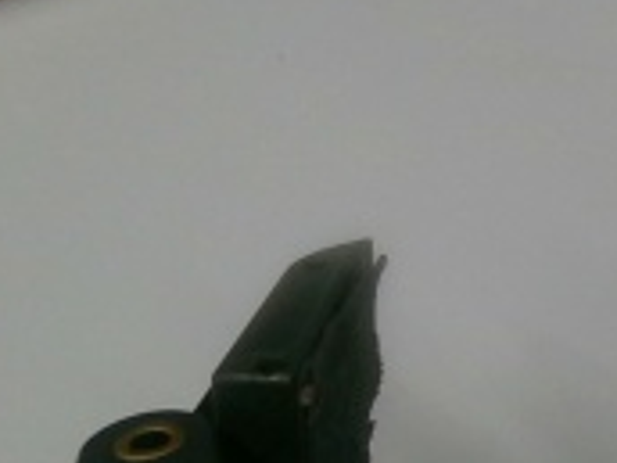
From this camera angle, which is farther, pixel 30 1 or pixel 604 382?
pixel 30 1

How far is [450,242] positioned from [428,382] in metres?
0.045

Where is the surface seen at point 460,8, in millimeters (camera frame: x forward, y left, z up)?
(289, -57, 83)

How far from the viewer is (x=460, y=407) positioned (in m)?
0.171

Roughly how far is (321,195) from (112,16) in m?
0.124

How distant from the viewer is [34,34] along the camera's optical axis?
0.296 metres

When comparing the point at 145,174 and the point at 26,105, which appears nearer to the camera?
the point at 145,174

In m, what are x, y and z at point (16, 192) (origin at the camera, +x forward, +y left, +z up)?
(0.238, 0.078, 0.010)

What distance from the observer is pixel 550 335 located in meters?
0.182

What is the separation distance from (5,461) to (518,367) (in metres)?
0.112

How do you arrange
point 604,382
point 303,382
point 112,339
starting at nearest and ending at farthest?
point 303,382, point 604,382, point 112,339

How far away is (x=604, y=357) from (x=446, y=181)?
72mm

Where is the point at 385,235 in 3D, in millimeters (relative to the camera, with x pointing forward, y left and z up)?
(212, -21, -1)

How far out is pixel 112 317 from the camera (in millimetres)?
202

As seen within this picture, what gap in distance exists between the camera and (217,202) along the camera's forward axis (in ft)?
0.745

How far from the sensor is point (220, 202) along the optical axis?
22.7 cm

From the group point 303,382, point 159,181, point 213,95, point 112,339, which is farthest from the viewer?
point 213,95

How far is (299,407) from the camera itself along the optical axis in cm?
7.2

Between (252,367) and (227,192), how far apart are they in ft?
0.521

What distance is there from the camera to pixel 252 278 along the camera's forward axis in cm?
20.5

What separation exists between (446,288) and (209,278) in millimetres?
60

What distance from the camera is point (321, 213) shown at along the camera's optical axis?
0.220 metres
